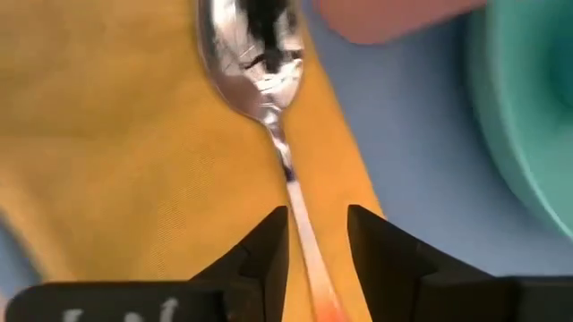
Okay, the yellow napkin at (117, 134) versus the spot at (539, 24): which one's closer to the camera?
the yellow napkin at (117, 134)
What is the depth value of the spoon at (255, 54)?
11.8 cm
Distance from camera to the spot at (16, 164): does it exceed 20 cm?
no
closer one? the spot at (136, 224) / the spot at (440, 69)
the spot at (136, 224)
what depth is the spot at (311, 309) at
13.6 cm
